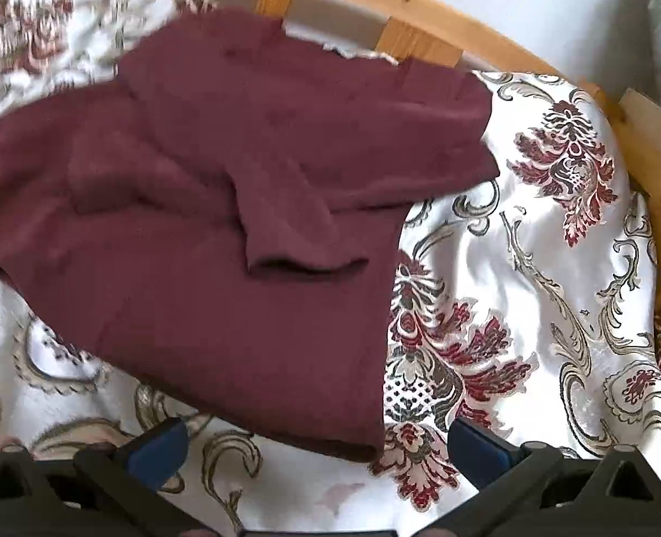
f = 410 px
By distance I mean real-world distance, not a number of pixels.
Between the spot at x=119, y=169 and the spot at x=189, y=242, the distance is 8 cm.
In this image, the depth of the spot at x=425, y=39 is roughly 53 cm.
The estimated depth of the spot at x=396, y=115 from the camera is 37 cm.
The distance between the lens and the spot at x=170, y=369 is 19 cm.
The estimated depth of the spot at x=498, y=404 from the camera is 22 cm.
Depth comparison of the spot at x=112, y=335 and the spot at x=119, y=169: the farther is the spot at x=119, y=169.
Measured in 3D, the distance from the spot at x=425, y=39 to the spot at x=396, y=115 is 26 cm.
